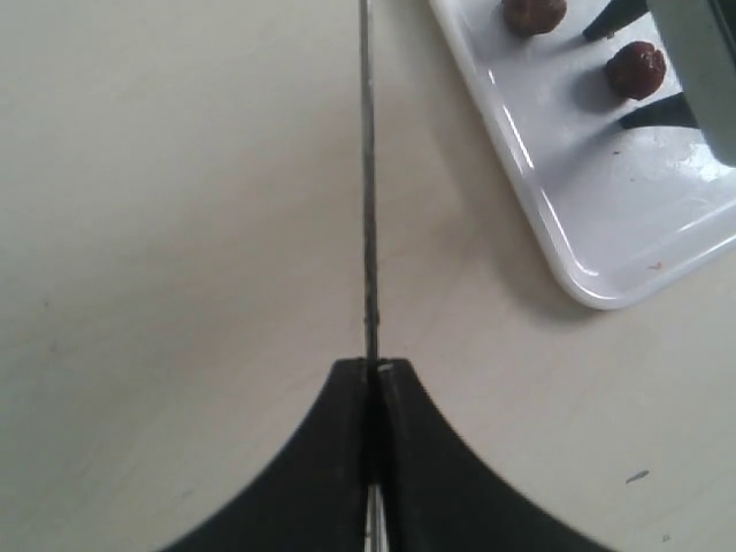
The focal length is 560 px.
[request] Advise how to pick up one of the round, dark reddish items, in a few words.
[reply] Grip gently from both sides.
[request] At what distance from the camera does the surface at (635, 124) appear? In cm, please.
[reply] It's roughly 28.8 centimetres from the lens.
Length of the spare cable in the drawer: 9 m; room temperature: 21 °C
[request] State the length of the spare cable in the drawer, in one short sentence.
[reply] The spare cable in the drawer is 9 m long.
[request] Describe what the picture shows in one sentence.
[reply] A thin dark rod runs down to a black gripper over a pale surface, with a white tray holding two dark reddish round items at the upper right, partly covered by a grey-green object with dark prongs.
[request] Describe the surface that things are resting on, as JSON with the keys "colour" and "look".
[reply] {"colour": "pale beige", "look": "flat, with a few small dark marks"}
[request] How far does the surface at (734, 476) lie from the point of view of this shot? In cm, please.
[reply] Approximately 28.6 centimetres.
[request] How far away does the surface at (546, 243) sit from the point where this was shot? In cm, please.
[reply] Maybe 26.4 centimetres.
